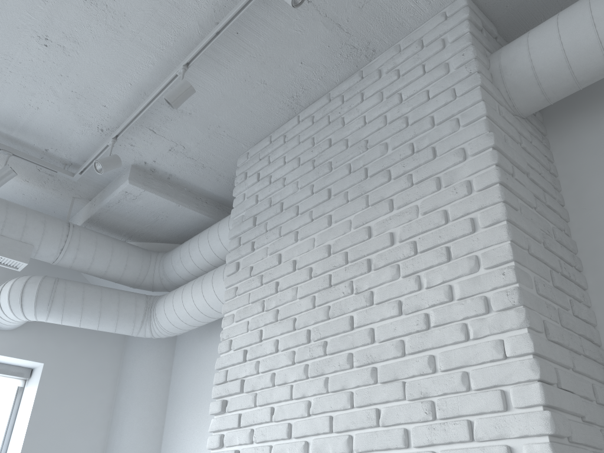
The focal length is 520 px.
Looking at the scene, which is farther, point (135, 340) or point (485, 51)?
point (135, 340)

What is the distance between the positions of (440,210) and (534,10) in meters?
1.14

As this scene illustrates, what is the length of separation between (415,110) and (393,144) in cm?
17

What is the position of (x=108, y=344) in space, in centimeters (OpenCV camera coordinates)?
(-157, 96, 426)

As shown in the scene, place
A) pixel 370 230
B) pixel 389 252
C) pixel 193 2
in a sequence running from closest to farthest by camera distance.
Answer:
pixel 389 252 < pixel 370 230 < pixel 193 2

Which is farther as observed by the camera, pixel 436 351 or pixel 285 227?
pixel 285 227

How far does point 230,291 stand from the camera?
2855 millimetres

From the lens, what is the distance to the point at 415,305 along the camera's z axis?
1.89m

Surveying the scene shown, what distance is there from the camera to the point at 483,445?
60.8 inches

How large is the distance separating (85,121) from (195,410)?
2.13m

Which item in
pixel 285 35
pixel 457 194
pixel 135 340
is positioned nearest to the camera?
pixel 457 194

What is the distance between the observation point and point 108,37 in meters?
2.56

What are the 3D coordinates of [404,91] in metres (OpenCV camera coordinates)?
(0.46, -0.61, 2.36)

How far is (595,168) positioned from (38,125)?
2993 mm

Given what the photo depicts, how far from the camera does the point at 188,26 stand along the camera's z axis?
249 cm

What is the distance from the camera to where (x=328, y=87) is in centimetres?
282

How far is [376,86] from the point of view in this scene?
99.4 inches

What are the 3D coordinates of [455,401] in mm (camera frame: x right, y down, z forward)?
(481, 552, 1645)

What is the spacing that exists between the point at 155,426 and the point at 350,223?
103 inches

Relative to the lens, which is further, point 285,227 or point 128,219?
point 128,219

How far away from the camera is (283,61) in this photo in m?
2.67

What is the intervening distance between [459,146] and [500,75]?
1.27ft

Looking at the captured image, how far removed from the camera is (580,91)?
237 cm
